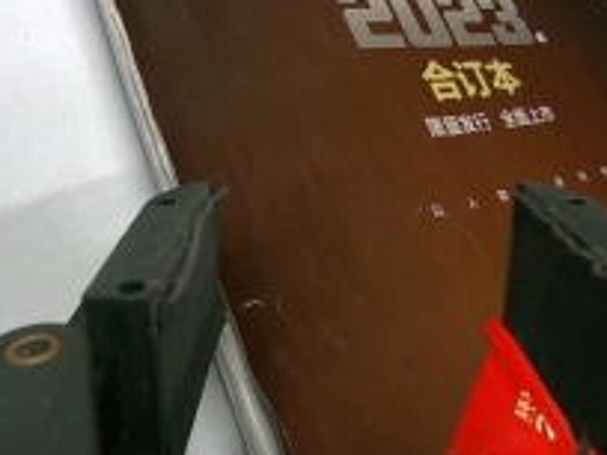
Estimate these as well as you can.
What's the z-distance of pixel 355,322 from the camera? No need to be exact.
Around 14 cm

Could you work out the distance between the dark magazine at 397,126 and pixel 477,450? No need to be exact.
Around 8 cm

Which has the larger depth value, pixel 477,450 or pixel 546,135?
Pixel 546,135

Farther one, pixel 40,289 or pixel 432,46?
Pixel 432,46

distance camera the dark magazine at 397,126
No need to be exact.
Around 17 cm

Camera-to-pixel 266,191 range? No need to be exact.
Around 14 cm

